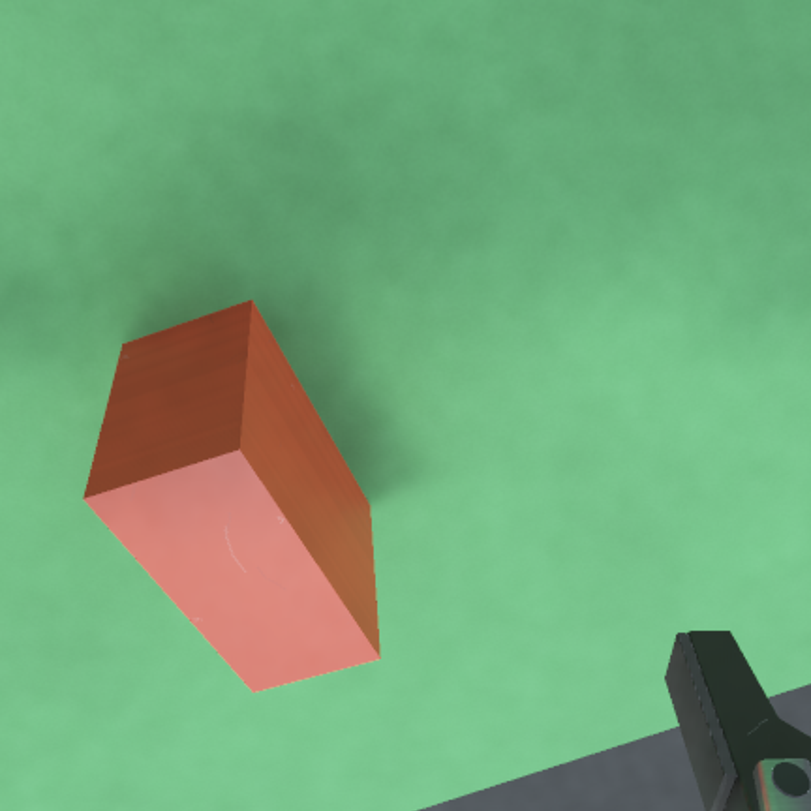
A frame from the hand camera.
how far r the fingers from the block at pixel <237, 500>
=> About 0.027m.
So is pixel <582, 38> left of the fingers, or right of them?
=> Going by the photo, right.
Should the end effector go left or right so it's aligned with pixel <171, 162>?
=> Left.
